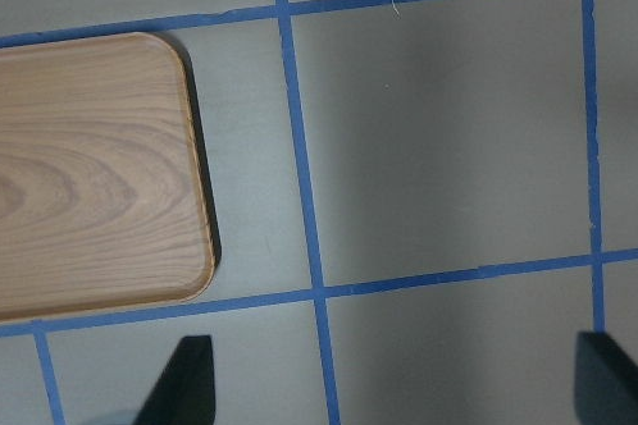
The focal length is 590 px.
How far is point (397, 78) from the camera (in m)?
0.48
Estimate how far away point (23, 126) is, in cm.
47.4
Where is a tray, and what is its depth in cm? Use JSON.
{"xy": [60, 184], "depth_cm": 48.3}
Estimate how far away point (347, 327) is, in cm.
51.4
